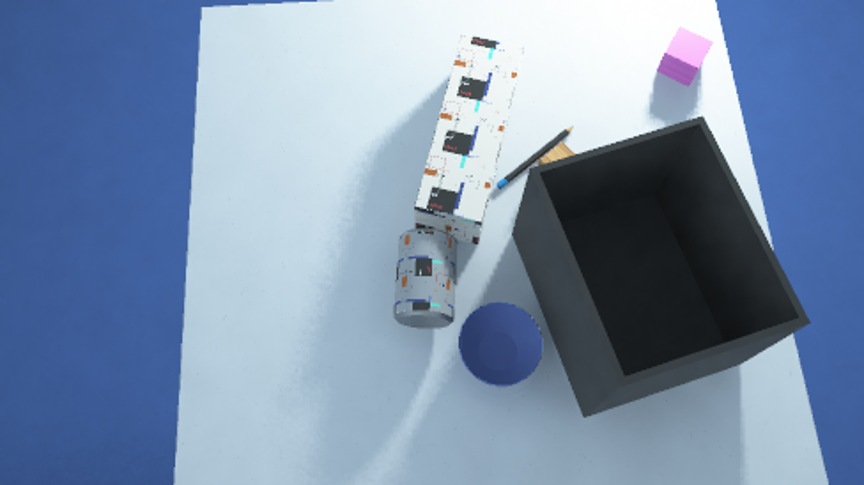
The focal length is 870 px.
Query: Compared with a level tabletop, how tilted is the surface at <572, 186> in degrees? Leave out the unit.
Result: 90
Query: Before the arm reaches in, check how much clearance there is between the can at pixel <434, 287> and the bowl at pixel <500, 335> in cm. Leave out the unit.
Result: 1.3
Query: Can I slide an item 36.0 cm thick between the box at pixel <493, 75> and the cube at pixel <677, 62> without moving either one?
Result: no
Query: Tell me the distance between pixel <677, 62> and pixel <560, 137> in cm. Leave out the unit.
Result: 19.3
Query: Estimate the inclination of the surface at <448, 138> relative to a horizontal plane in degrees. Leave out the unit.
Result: 0
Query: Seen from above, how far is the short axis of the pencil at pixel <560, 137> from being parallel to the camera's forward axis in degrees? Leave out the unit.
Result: 40
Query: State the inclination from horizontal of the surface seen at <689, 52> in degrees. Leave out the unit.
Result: 2
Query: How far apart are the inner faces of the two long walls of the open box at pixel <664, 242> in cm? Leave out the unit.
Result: 19.1
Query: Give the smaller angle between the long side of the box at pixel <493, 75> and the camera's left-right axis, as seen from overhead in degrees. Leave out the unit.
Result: 76
